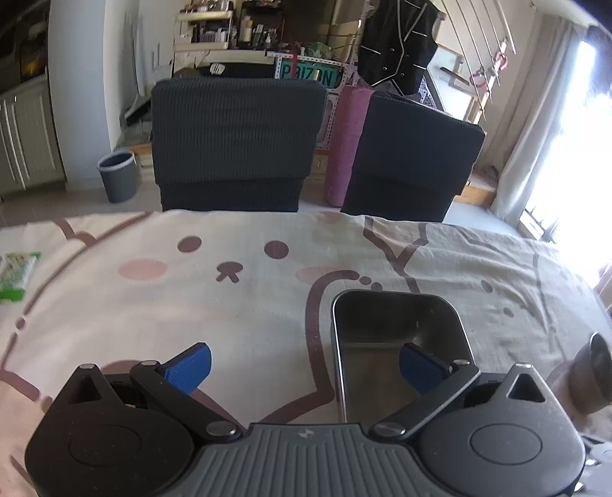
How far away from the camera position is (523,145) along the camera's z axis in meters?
1.791

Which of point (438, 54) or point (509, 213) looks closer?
point (438, 54)

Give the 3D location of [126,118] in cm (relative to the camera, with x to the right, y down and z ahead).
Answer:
(-120.1, -108.1, 141.9)

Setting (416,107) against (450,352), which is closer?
(450,352)

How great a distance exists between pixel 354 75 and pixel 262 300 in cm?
165.6

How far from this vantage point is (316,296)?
0.829 ft

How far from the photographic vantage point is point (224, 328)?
216 millimetres

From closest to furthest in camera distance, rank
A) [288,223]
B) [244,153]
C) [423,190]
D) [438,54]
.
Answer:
[288,223] → [244,153] → [423,190] → [438,54]

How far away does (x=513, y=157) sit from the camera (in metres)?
1.922

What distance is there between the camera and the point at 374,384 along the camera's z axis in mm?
204

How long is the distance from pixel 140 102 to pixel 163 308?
203.9cm

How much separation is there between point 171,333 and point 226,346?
0.151 ft

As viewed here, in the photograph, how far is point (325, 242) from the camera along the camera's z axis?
0.991ft

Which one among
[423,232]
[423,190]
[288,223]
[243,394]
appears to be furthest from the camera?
[423,190]

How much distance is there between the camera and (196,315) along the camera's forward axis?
0.717ft

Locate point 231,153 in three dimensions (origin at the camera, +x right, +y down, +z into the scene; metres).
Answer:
(-0.167, -0.285, 0.590)

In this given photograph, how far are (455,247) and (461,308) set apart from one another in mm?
111

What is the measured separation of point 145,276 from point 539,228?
299.7 centimetres

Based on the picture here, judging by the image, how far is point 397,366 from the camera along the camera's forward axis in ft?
0.712

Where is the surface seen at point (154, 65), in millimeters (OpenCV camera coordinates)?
(-1074, -1527, 1397)

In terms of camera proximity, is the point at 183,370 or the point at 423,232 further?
the point at 423,232

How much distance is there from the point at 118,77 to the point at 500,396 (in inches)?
83.31

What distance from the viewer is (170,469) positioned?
0.043 metres
